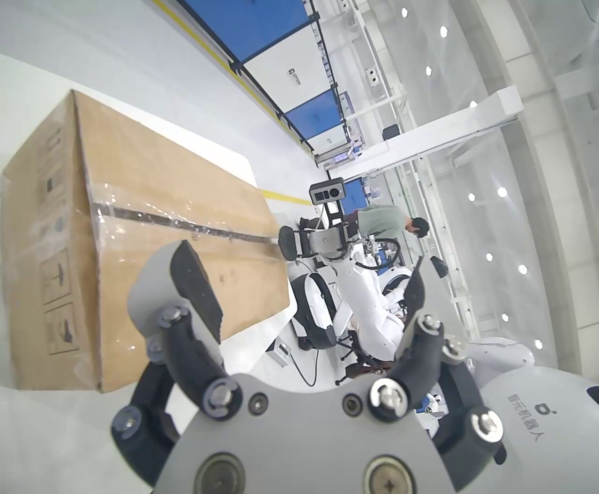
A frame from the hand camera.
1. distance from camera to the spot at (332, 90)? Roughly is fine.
367 centimeters
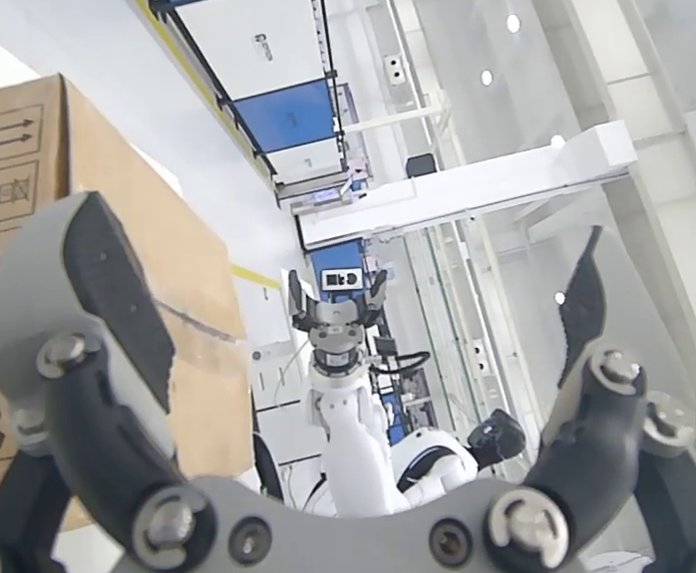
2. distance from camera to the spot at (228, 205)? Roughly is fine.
394 centimeters
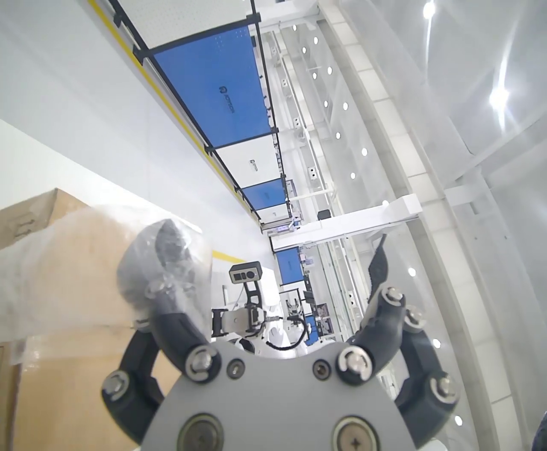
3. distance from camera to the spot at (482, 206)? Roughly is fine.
414 centimeters
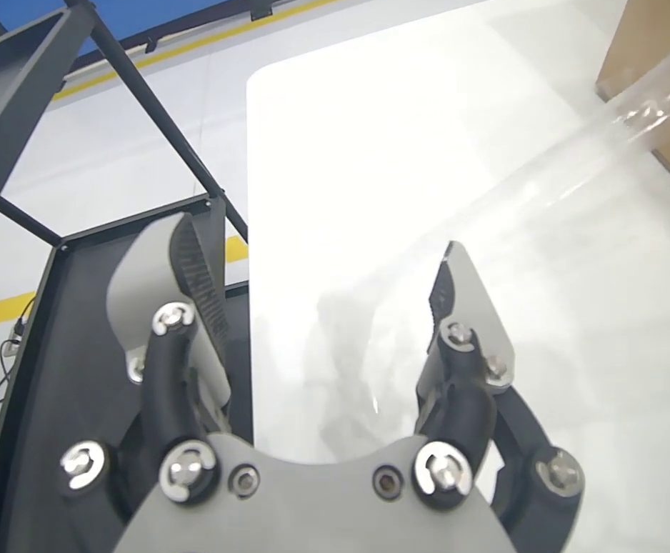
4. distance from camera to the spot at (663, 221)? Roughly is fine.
20 centimeters
